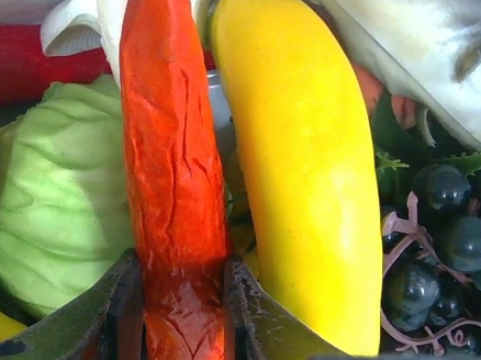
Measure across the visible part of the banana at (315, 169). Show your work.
Real size ≈ 3.4 cm
Endpoints: (247, 185), (374, 156)
Size in pixels = √((374 - 247)² + (185 - 156)²) = 130 px
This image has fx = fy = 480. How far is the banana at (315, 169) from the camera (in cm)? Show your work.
Distance from the camera = focal length × real size / size in pixels = 480 × 3.4 / 130 = 12.6 cm
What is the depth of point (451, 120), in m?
0.163
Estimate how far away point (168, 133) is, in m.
0.116
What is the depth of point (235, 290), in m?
0.111
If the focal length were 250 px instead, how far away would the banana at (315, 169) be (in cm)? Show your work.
Distance from the camera = focal length × real size / size in pixels = 250 × 3.4 / 130 = 6.5 cm
